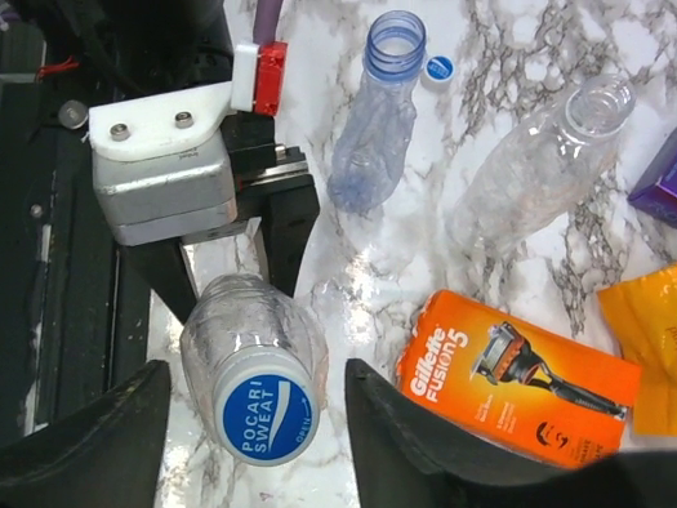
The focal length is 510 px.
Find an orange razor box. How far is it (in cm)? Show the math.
Position in the image: (535, 392)
Opposite edges: (411, 343), (623, 426)
Apparent span = sqrt((623 - 411)^2 + (426 - 343)^2) = 228 px
Actual span: about 18.1 cm
Depth = focal length * actual span / apparent span = 510 * 18.1 / 228 = 40.5 cm
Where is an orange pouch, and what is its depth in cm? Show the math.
Position in the image: (644, 310)
Opposite edges: (642, 277), (642, 433)
Apparent span = 433 - 277 = 156 px
Actual span: about 12.4 cm
Depth = focal length * actual span / apparent span = 510 * 12.4 / 156 = 40.5 cm
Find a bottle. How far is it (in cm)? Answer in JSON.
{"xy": [372, 147], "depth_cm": 35.7}
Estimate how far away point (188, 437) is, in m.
0.440
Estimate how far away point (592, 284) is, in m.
0.445
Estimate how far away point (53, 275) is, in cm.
46.9
